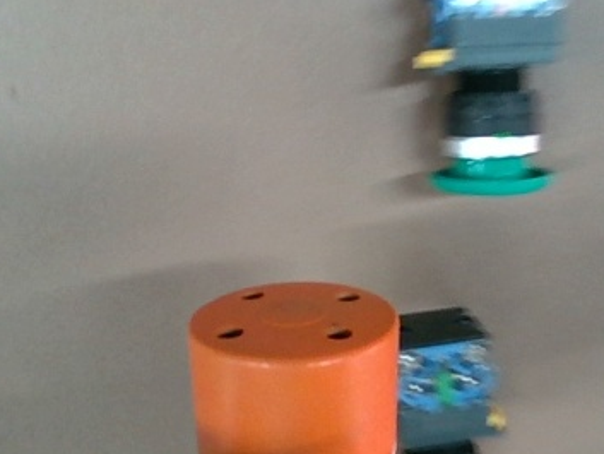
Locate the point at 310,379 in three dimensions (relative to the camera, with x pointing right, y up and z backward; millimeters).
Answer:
(2, -28, -123)

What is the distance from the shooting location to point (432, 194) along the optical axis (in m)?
0.228

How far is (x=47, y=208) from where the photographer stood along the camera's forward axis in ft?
0.724

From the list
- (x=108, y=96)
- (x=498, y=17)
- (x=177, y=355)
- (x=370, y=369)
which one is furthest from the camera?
(x=177, y=355)

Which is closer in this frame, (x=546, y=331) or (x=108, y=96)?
(x=108, y=96)

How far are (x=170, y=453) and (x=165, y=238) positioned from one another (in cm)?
8.4

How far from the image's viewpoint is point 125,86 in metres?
0.211

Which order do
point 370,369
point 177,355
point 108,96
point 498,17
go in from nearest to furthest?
point 370,369
point 498,17
point 108,96
point 177,355

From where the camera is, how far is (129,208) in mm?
222

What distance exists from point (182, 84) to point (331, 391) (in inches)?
4.88

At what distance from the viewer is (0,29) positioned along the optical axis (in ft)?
0.672

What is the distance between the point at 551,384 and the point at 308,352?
0.164 metres

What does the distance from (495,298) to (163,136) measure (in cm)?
13.1

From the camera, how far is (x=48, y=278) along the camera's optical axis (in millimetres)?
227

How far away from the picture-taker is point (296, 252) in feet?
0.757

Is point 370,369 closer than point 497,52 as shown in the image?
Yes

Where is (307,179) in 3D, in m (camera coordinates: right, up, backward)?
(0.002, 0.016, -0.224)

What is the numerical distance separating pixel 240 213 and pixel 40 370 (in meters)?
0.091

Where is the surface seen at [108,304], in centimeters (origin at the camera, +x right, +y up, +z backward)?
(-6.6, -2.7, -23.1)

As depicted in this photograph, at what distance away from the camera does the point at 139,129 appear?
21.5 cm

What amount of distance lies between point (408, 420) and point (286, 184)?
91 mm

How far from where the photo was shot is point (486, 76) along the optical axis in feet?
0.645

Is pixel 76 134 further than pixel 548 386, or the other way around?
pixel 548 386
